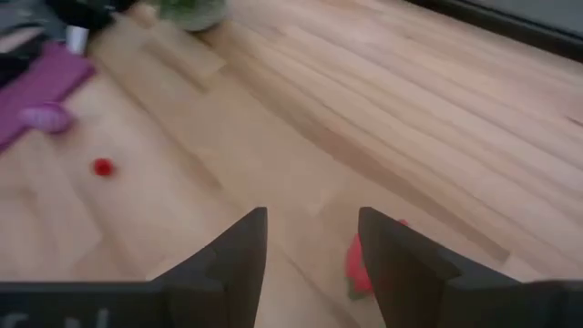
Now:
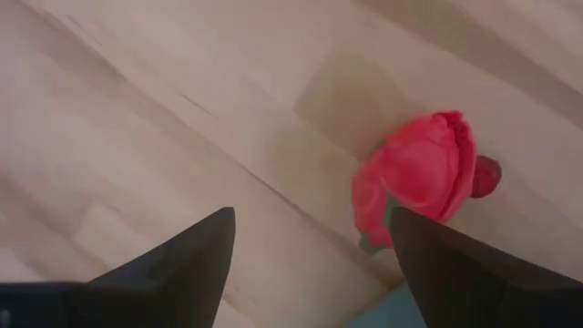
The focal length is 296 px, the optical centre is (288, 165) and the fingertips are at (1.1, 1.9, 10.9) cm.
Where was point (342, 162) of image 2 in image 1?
[339, 246]
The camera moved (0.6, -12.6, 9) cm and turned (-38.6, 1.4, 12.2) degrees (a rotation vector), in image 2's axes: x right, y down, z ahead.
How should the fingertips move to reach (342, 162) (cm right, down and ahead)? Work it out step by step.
In image 1: (339, 246)
Lens distortion: small
With the camera's turn undone = (339, 246) rotated by (38.6, -1.4, -12.2) degrees = (328, 26)
Shift in y = 26 − 162 = -136 px
Pixels from centre = 26 − 165 = -139 px
Depth = (focal length × move down − pixels from centre × move ahead) / shift = (296 × (-12.6) − (-139) × 9) / (-136) = (-3729.6 − (-1251)) / (-136) = -2478.6 / (-136) = 18.2 cm
Right of the camera = (x − centre x) × depth / focal length = (342 − 288) × 18.2 / 296 = 3.3 cm
Down from the camera = (y − centre y) × depth / focal length = (162 − 165) × 18.2 / 296 = -0.2 cm
From the fingertips = (right, down, depth) − fingertips = (3.3, -0.2, 18.2) − (1.1, 1.9, 10.9) = (2.2, -2.1, 7.3) cm
Between the fingers? no
